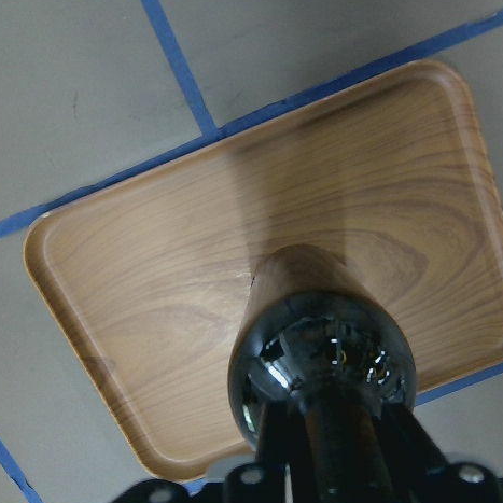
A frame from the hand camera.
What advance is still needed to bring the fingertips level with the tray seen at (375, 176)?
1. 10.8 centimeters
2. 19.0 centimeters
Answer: 2
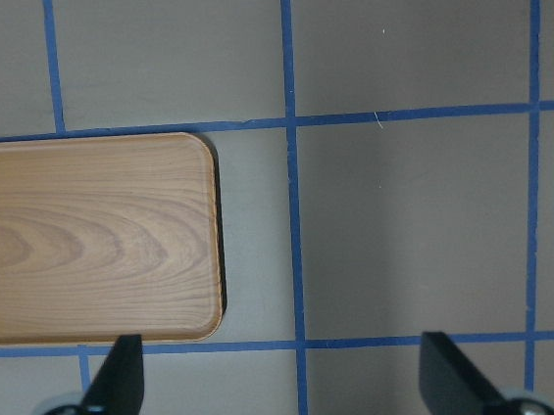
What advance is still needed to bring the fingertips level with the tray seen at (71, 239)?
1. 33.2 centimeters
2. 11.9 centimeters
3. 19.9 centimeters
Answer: 1
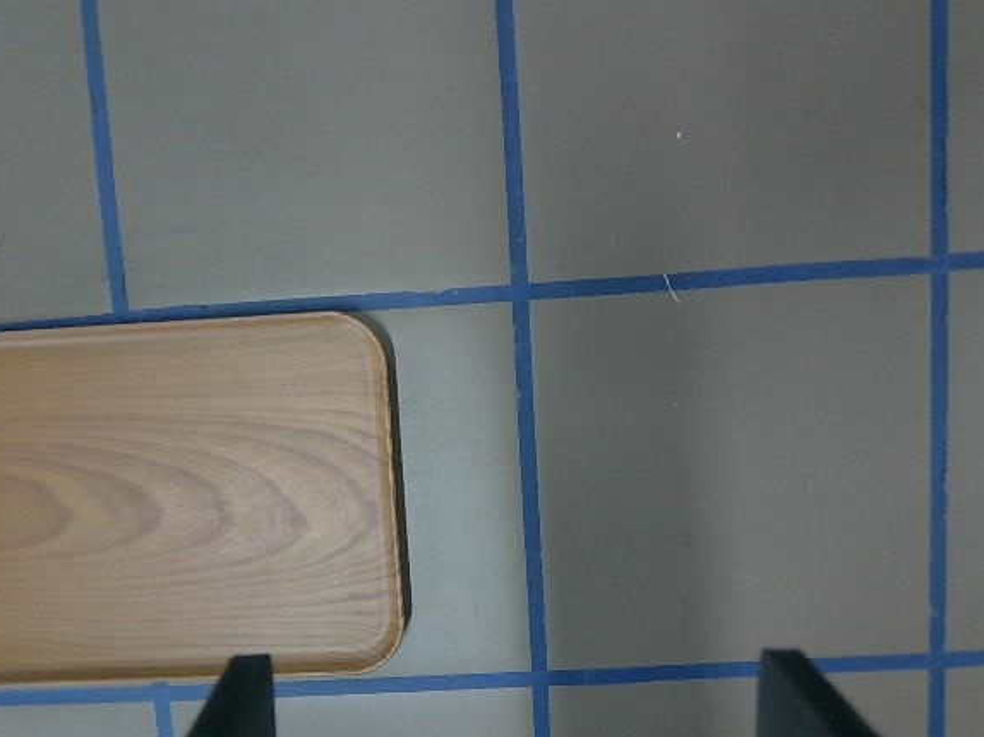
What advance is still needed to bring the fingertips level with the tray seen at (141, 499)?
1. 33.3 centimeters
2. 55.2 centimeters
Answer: 1
